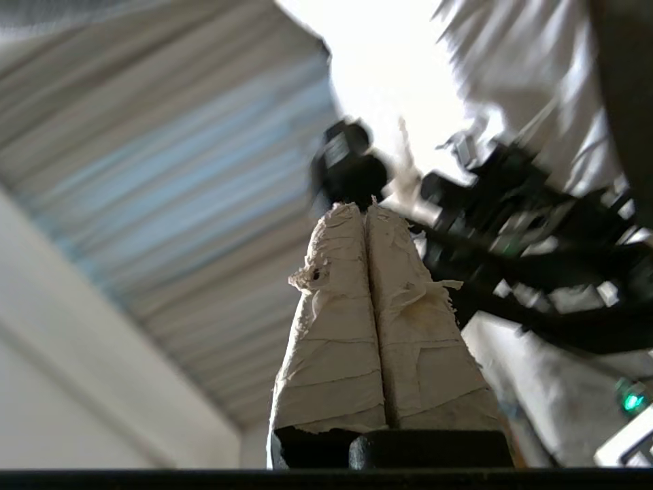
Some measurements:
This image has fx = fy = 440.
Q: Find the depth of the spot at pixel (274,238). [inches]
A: approx. 110 inches
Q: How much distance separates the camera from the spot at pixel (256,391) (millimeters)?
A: approx. 3368 millimeters
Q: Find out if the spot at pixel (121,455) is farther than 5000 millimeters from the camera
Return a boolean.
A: false
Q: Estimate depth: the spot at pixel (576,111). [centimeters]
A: approx. 75 centimeters
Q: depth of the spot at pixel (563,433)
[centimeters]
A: approx. 144 centimeters
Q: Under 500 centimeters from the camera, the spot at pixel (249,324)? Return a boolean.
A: true
